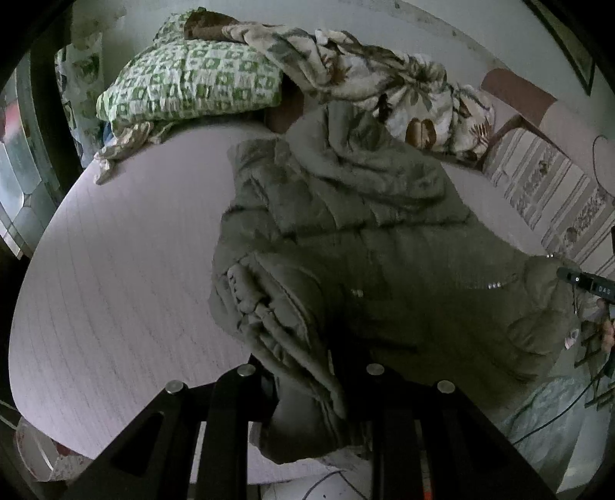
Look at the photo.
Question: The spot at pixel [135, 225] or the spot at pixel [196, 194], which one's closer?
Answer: The spot at pixel [135, 225].

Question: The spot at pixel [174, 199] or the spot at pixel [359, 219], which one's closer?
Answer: The spot at pixel [359, 219].

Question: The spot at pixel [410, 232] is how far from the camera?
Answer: 34.2 cm.

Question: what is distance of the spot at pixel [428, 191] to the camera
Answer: 32.7 cm.

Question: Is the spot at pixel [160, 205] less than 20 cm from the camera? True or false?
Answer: False.

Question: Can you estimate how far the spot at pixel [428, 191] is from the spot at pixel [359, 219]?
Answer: 13.6 cm.

